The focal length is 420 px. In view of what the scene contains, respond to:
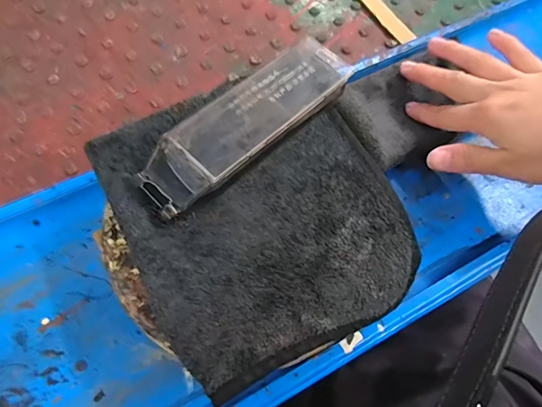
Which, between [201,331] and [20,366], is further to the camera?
[20,366]

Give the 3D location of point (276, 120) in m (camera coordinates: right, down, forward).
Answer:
(0.003, -0.050, 0.251)

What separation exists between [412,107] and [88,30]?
0.317 metres

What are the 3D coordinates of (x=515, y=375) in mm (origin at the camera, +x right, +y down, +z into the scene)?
(274, 192, 474)

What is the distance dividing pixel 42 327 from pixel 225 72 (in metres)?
0.261

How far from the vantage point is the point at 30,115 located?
368mm

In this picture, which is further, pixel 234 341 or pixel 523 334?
pixel 523 334

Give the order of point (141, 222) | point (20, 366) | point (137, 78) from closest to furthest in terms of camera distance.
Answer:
point (141, 222), point (20, 366), point (137, 78)

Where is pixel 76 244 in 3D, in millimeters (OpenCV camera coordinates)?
(-138, 29, 300)

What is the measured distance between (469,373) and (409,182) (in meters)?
0.232

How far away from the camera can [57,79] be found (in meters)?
0.387

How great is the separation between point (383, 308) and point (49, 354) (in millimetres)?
209

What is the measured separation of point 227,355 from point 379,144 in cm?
19.3

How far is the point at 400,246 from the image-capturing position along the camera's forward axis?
0.787 ft

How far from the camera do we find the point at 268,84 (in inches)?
10.37

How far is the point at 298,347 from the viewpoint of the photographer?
215 mm

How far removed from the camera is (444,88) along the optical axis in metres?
0.315

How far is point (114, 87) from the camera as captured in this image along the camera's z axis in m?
0.384

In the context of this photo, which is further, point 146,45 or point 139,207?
point 146,45

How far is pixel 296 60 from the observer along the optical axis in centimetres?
27.7

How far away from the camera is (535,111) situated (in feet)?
0.854

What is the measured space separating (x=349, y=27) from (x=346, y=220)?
273 mm

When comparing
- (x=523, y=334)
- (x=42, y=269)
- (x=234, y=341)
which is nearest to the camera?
(x=234, y=341)
